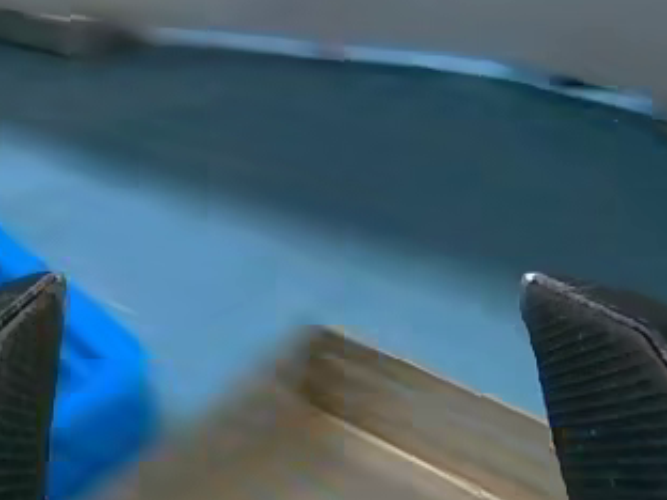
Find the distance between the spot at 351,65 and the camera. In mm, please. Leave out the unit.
672
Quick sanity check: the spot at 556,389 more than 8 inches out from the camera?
no
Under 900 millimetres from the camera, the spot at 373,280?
yes
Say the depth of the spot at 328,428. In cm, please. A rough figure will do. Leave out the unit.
31
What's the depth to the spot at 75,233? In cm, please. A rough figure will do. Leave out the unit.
43
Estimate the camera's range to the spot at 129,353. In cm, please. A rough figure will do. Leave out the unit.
25
